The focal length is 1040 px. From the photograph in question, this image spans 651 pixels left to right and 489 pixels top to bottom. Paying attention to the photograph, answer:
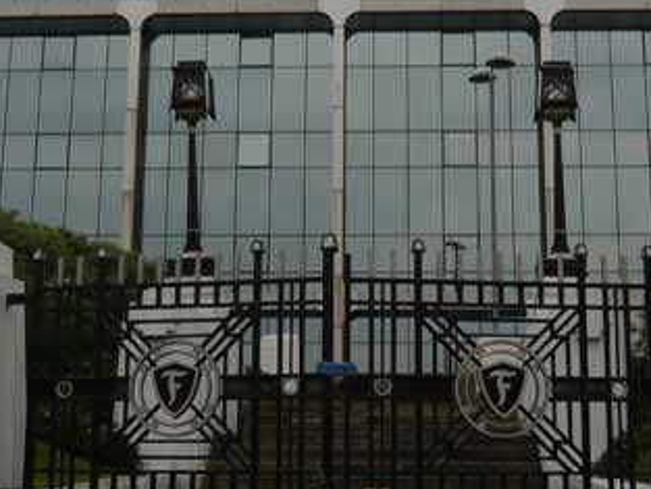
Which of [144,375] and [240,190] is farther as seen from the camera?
[240,190]

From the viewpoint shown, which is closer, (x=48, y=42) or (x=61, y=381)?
(x=61, y=381)

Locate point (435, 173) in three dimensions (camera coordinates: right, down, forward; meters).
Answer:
(4.14, -2.65, 38.78)

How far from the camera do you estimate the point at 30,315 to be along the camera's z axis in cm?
985

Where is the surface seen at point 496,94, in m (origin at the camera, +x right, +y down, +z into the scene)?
(6.44, -5.65, 38.94)

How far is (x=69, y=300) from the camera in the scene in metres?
9.30

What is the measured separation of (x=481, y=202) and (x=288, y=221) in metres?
7.21

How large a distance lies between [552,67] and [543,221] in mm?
19673

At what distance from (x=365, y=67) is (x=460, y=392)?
32.2 metres

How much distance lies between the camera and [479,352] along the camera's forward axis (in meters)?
8.63

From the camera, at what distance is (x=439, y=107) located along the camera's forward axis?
39369 mm

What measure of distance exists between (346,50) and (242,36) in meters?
4.10

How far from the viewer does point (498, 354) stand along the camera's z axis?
863 cm

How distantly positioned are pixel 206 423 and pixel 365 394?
1564 mm

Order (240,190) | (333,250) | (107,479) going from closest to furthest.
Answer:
(333,250) < (107,479) < (240,190)

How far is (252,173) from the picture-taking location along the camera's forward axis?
39.0 m

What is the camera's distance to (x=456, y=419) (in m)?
8.75

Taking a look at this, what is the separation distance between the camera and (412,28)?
40008 millimetres

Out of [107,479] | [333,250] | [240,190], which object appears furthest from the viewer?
[240,190]

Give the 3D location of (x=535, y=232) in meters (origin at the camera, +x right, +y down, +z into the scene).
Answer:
(7.72, -0.46, 37.94)

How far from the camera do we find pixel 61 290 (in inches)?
357

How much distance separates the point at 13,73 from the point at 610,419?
35.8 meters
